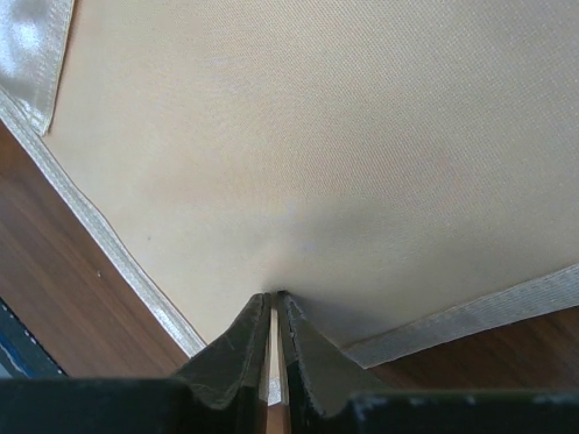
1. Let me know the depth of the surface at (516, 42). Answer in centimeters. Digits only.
8.5
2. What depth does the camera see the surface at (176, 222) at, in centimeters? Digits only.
16.4
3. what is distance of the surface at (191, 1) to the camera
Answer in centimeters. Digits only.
12.0
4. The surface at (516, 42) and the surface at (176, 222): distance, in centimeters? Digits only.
11.8
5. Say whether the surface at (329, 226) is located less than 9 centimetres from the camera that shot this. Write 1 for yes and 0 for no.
0
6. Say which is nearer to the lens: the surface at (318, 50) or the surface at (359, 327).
surface at (318, 50)
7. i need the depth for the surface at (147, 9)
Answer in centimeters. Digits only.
13.0
